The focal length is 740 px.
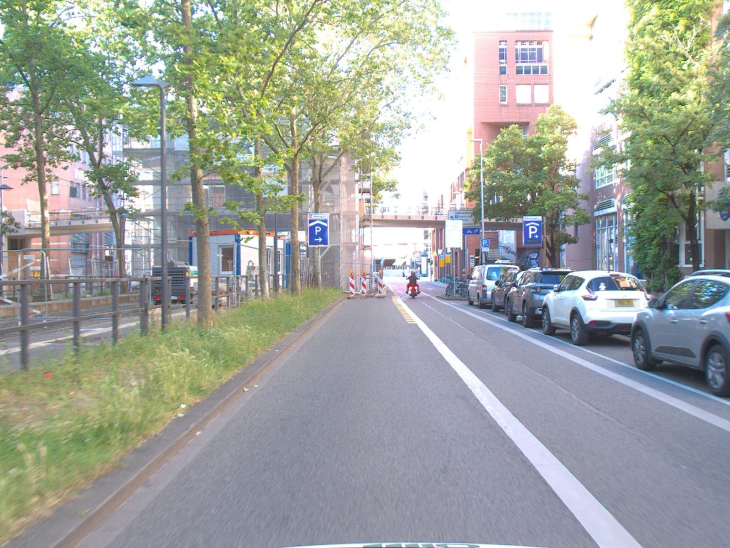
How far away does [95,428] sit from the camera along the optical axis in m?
5.98

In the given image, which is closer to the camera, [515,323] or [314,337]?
[314,337]

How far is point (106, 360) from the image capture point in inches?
385

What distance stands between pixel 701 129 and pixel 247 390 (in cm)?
1928

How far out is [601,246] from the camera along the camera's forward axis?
43.6 m

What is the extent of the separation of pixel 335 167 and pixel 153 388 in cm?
3690

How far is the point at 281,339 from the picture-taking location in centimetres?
1533

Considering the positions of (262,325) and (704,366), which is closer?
(704,366)

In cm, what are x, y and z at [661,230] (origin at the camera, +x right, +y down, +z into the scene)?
(1175, -164, 2889)

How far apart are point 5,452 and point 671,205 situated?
23.6 m

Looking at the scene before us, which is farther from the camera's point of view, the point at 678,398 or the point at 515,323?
the point at 515,323

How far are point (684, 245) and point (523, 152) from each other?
15.6m

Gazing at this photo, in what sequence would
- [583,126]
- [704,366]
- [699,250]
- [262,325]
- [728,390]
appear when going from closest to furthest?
[728,390]
[704,366]
[262,325]
[699,250]
[583,126]

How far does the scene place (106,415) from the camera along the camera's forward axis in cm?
641

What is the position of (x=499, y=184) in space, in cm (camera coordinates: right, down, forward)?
(776, -491, 4225)

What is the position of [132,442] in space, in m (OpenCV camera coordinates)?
(-1.90, 1.32, 6.08)

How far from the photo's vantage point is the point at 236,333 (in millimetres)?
13148

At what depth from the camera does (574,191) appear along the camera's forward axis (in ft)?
143

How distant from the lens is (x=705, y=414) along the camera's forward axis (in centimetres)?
815

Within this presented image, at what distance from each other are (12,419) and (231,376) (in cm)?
378

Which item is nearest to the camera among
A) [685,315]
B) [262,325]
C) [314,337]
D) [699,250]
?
[685,315]

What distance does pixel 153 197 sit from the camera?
55130 mm

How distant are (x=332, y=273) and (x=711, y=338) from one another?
4923 centimetres
